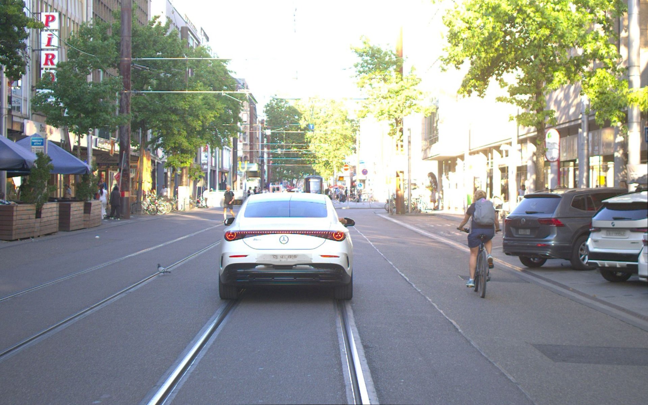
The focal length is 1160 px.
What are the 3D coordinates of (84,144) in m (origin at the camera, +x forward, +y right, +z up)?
(51.74, -10.61, 2.40)

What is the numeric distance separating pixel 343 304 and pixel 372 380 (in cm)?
611

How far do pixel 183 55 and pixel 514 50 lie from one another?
3296cm

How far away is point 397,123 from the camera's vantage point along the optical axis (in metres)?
75.2

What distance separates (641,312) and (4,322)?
27.8 feet

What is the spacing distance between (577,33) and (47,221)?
16574mm

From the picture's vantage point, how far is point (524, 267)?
2458cm

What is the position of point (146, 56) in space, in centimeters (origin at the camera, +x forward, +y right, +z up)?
(6033, -917, 733)

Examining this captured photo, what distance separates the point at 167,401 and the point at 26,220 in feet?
82.1

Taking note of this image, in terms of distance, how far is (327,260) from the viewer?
14392mm

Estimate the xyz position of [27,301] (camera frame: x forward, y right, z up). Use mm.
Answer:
(15662, -3988, -1385)

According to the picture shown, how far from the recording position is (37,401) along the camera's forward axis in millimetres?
8294

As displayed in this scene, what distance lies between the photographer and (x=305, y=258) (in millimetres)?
14580

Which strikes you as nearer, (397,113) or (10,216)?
(10,216)

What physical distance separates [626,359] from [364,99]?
211 ft

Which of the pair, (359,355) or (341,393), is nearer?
(341,393)

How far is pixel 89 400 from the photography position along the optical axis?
27.5 ft

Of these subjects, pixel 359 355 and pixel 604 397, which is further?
pixel 359 355

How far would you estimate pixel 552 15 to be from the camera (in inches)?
1113

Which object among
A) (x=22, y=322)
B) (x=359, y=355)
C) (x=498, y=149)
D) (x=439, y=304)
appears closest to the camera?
(x=359, y=355)

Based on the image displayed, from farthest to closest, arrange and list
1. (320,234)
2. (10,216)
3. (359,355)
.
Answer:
(10,216) > (320,234) > (359,355)

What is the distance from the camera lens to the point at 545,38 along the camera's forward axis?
28.8m

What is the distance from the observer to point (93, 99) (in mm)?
45885
